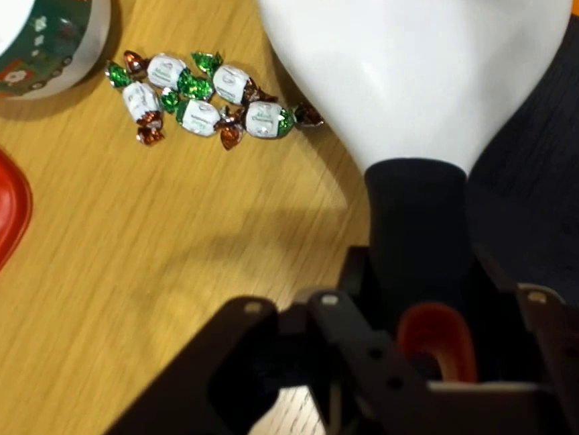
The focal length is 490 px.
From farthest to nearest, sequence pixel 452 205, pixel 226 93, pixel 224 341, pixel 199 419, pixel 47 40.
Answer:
pixel 226 93
pixel 47 40
pixel 452 205
pixel 224 341
pixel 199 419

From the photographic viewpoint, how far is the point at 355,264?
153 mm

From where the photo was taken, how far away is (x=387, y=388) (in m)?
0.084

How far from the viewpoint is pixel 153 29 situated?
0.335m

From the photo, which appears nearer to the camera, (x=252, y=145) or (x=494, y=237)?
(x=252, y=145)

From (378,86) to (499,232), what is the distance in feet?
3.101

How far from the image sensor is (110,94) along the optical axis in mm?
342

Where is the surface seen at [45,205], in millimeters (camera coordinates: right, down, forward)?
(-169, -9, 355)

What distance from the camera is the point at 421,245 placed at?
0.475ft

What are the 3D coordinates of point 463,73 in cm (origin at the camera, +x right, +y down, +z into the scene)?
(6.0, -4.9, 16.5)

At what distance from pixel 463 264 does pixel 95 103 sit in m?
0.287

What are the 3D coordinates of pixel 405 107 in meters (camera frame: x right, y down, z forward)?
(0.040, -0.038, 0.168)

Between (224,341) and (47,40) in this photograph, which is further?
(47,40)

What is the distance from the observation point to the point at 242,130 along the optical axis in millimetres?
326

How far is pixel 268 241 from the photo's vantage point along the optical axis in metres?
0.327

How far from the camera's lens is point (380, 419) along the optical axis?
0.251 feet

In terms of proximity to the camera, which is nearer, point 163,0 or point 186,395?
point 186,395

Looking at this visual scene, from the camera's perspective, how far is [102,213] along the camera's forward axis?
34.7cm

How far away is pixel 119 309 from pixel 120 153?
0.107 meters

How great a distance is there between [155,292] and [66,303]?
2.60 inches

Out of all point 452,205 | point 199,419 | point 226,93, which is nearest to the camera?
point 199,419

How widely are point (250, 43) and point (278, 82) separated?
32 mm

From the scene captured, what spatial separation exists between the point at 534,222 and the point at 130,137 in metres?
0.905
